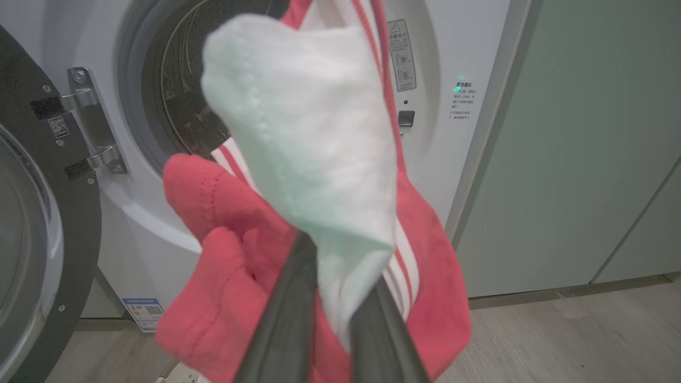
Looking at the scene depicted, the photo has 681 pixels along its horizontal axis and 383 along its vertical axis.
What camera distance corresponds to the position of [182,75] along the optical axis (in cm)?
32.4

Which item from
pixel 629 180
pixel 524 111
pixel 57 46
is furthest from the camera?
pixel 629 180

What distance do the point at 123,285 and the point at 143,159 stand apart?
278 mm

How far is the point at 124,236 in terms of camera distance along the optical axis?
1.341 ft

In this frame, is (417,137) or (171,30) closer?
(171,30)

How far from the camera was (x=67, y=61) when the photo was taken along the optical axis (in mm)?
287

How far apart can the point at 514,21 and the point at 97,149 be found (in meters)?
0.553

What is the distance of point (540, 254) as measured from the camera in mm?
535

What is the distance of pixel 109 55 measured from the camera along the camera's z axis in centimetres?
29.1

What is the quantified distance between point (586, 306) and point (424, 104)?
0.763 metres

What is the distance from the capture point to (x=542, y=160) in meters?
0.411

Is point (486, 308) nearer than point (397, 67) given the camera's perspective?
No

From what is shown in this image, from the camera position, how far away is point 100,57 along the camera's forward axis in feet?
0.955

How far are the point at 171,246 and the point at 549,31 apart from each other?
625 millimetres

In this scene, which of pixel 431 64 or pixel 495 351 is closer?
pixel 431 64

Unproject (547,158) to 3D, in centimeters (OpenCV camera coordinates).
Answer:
(33.3, -3.9, 41.0)

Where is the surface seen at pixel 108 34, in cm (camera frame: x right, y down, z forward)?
(-26.1, -16.8, 28.1)

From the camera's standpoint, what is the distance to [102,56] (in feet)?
0.954

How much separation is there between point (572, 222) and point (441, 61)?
0.443m

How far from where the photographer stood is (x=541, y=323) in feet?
2.051

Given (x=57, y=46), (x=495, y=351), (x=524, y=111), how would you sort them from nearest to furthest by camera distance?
(x=57, y=46) → (x=524, y=111) → (x=495, y=351)

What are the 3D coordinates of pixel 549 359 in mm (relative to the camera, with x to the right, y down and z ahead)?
(461, 389, 545)

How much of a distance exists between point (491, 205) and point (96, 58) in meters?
0.597
